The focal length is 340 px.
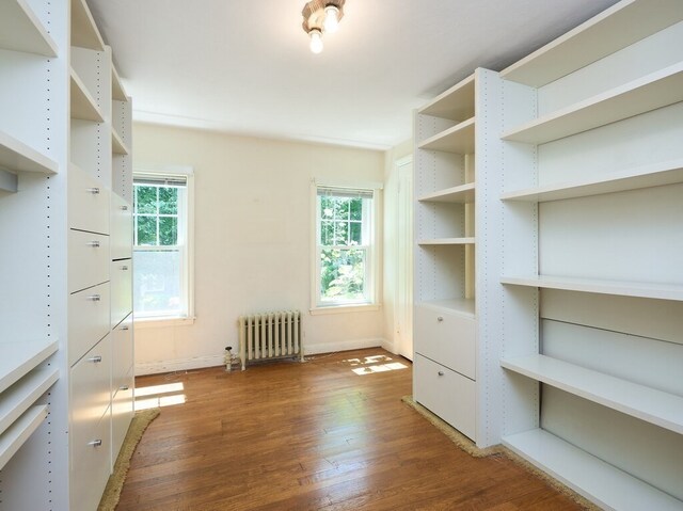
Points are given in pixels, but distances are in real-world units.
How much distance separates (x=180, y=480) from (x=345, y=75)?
2.65 m

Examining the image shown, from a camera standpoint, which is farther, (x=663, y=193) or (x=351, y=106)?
(x=351, y=106)

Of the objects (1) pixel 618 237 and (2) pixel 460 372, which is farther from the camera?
(2) pixel 460 372

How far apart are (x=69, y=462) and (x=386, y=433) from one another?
1695 mm

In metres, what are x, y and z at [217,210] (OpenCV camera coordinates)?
(-1.28, -0.46, 3.47)

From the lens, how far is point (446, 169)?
267cm

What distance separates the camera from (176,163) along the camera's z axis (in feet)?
10.9

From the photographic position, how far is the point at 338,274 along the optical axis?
13.3 ft

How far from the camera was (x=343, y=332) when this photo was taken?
4.01 metres

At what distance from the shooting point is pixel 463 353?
7.04 feet

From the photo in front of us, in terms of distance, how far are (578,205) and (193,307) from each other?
330 cm

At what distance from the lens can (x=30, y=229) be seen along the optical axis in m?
1.12

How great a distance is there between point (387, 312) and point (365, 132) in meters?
2.07

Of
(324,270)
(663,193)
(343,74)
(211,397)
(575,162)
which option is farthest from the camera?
(324,270)

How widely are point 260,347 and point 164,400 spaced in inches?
39.5

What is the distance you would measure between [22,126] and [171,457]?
1815 millimetres

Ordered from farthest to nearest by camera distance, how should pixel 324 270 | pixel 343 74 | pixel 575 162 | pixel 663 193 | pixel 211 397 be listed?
pixel 324 270
pixel 211 397
pixel 343 74
pixel 575 162
pixel 663 193

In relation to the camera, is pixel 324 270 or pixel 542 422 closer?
pixel 542 422

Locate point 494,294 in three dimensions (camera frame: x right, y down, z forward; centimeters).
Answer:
(93, 24, 204)

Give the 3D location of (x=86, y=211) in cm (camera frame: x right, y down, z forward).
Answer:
(-104, -18, 138)

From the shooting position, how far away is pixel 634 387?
5.29ft

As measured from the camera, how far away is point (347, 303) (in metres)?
4.09

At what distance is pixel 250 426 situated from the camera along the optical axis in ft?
7.61
